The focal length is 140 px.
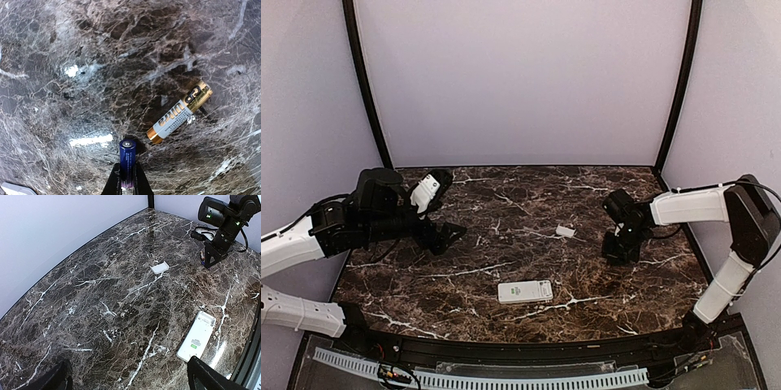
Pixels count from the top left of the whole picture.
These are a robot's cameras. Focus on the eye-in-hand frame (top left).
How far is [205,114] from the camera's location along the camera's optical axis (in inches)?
2.93

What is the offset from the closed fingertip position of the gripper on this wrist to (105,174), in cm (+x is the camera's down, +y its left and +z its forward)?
(1.1, 1.8, 0.9)

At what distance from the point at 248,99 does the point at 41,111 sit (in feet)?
0.481

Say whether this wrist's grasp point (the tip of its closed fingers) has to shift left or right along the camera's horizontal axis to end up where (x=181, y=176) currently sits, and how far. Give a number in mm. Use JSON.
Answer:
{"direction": "right", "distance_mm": 43}

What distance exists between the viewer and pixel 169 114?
0.232 feet

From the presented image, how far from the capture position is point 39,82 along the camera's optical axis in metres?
0.086

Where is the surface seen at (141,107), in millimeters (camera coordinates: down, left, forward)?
(5, -9, 79)

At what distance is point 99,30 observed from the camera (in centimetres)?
6.9

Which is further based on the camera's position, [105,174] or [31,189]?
[31,189]

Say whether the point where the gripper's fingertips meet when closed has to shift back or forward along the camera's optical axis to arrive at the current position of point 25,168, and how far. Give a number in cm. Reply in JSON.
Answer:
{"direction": "forward", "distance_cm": 3.8}

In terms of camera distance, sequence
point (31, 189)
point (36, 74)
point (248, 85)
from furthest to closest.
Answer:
point (31, 189) > point (36, 74) > point (248, 85)

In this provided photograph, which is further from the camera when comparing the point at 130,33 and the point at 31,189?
the point at 31,189

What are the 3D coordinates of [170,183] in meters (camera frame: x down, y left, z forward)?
(0.070, -0.036, 0.096)

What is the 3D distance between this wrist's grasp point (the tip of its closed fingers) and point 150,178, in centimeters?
2.2

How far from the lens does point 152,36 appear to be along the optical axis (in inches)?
2.61

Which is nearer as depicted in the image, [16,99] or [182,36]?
[182,36]

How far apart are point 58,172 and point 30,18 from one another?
0.460ft

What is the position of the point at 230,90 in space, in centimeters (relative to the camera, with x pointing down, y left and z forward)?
(-0.5, -6.2, 6.7)

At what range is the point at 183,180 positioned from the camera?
0.305ft

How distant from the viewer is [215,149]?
0.080m

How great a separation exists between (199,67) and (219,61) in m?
0.013

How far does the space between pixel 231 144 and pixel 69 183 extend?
0.499 feet

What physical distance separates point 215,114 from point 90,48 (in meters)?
0.084

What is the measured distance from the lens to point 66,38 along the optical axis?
0.241 ft

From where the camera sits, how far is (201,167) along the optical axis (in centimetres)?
8.7

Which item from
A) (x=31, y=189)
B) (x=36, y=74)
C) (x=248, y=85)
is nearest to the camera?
(x=248, y=85)

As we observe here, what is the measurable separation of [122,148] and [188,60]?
0.063 meters
